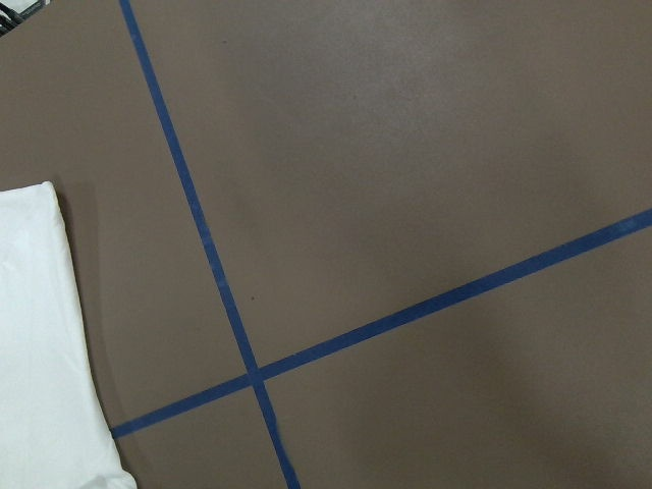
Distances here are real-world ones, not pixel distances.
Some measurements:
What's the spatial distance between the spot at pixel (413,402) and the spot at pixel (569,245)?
15.0 centimetres.

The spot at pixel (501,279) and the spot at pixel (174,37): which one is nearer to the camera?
The spot at pixel (501,279).

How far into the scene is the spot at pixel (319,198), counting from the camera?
36.0 centimetres.

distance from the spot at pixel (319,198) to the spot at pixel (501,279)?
14.4 centimetres.

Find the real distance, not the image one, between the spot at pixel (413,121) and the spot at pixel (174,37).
22.4 centimetres.

